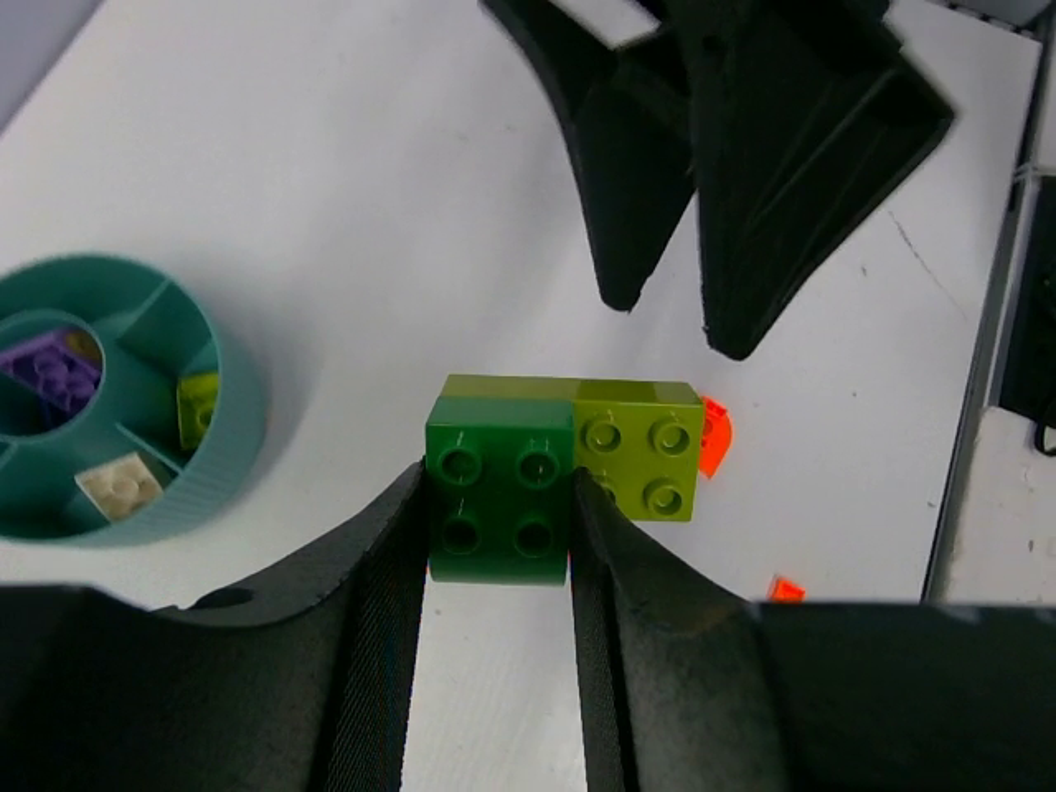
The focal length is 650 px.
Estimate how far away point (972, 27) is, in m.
0.53
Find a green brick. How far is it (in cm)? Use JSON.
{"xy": [497, 452], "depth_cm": 13.5}
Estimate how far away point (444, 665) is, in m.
0.38
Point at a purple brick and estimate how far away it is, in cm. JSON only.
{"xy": [63, 378], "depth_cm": 30.8}
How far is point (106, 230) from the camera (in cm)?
43.6
